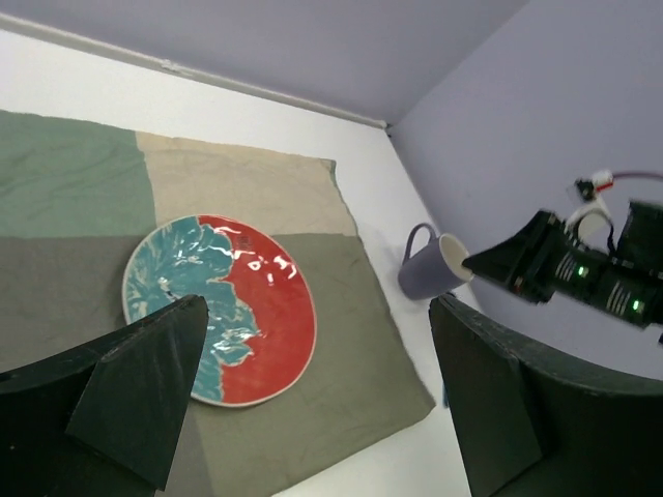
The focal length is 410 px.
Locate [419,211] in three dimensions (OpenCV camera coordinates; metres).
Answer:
(0.176, -0.089, 0.842)

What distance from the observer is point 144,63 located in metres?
0.558

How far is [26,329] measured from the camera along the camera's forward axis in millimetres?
313

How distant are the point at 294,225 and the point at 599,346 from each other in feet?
1.883

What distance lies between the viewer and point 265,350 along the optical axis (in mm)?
438

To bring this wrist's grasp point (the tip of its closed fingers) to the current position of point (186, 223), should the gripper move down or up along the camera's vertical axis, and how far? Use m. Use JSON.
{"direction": "up", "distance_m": 0.050}

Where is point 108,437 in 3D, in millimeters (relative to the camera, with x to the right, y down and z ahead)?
(-47, 38, 84)

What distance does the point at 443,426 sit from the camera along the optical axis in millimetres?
570

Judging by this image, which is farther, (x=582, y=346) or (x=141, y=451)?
(x=582, y=346)

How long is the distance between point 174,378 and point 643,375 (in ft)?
2.609

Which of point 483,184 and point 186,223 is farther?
point 483,184

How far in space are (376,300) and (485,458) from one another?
505 mm

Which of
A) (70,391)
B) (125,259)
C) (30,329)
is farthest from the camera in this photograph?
(125,259)

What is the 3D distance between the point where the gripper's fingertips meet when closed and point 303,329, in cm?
33.2

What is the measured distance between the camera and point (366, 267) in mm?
622

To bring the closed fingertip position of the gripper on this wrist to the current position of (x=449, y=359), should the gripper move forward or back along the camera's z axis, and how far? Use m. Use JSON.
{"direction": "back", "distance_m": 0.025}

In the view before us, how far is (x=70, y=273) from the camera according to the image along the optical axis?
353 mm

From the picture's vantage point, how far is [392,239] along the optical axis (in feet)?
2.367

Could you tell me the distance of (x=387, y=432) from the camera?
0.495 meters

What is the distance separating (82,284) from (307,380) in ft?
0.808

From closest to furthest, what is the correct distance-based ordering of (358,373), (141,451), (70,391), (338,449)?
(70,391) < (141,451) < (338,449) < (358,373)

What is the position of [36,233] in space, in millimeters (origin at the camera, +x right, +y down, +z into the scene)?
(-261, -18, 352)

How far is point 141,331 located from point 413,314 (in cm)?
58.4

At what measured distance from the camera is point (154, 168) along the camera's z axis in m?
0.466

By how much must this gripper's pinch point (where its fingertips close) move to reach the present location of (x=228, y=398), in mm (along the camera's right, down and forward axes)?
(-93, 118, 227)

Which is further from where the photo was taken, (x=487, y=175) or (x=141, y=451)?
(x=487, y=175)

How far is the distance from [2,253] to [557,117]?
2.710 feet
